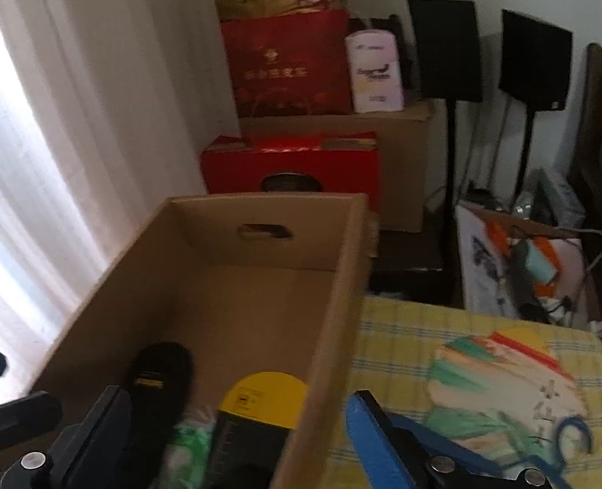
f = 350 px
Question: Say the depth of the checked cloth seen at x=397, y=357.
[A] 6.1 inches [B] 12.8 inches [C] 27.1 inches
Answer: B

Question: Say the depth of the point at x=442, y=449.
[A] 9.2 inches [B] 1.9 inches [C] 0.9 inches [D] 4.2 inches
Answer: A

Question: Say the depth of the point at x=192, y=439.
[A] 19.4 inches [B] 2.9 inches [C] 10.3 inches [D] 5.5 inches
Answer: C

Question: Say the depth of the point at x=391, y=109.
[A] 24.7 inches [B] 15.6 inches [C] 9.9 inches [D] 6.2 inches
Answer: A

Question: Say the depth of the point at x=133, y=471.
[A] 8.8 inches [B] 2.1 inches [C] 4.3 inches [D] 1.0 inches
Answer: A

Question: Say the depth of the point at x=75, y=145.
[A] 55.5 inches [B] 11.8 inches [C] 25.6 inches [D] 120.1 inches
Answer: B

